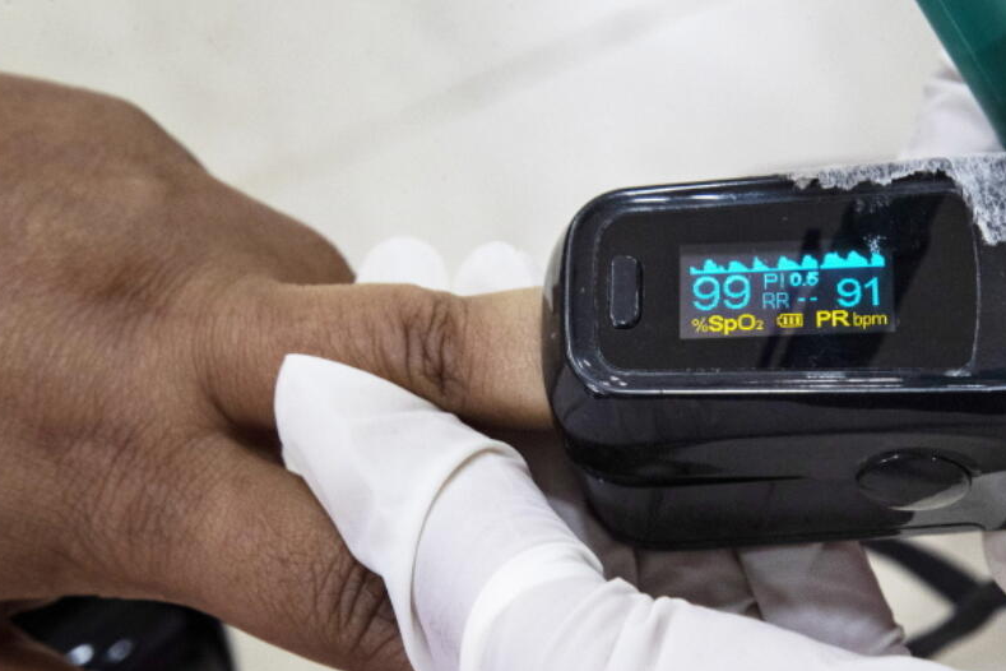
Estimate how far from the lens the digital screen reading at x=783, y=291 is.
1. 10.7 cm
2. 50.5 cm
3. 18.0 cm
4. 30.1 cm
3
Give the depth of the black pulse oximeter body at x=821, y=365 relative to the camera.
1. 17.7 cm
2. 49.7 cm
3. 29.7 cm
1
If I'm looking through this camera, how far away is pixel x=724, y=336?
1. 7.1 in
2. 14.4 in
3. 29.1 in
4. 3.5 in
1
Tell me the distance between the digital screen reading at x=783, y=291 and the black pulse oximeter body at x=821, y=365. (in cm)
0.9 cm.
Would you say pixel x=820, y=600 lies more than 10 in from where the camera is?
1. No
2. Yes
1
